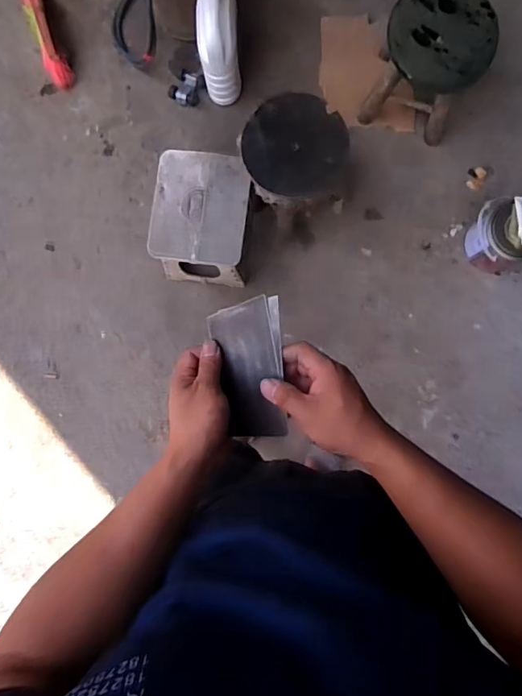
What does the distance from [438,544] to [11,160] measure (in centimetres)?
156.5

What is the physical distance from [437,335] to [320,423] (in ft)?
3.480

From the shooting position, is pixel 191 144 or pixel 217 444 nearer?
pixel 217 444

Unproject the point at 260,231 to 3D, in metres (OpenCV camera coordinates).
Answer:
(-0.001, -0.336, 1.354)

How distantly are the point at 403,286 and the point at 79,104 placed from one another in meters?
1.134

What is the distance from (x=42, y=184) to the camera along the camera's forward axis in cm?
144.1

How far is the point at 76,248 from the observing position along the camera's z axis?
1.407 metres

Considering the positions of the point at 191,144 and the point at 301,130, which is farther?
the point at 191,144

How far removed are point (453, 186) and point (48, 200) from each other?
122.3 cm

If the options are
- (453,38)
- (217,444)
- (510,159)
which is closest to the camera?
(217,444)

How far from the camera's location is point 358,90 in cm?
137.7

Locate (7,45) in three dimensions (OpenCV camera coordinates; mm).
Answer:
(-793, -946, 1474)

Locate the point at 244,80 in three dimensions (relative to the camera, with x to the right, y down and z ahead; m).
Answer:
(-0.050, -0.803, 1.410)

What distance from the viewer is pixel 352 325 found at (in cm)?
136.7

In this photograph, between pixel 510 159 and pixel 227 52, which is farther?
pixel 510 159

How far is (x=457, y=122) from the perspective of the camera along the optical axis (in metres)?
1.347

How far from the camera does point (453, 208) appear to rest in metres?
1.396

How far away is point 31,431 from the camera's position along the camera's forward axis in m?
1.362

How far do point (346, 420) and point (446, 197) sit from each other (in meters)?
1.212

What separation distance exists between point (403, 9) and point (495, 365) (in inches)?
37.88

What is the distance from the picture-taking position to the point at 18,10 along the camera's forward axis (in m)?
1.467

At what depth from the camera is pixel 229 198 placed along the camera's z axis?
1.156 meters

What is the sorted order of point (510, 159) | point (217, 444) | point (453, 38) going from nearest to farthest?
point (217, 444)
point (453, 38)
point (510, 159)
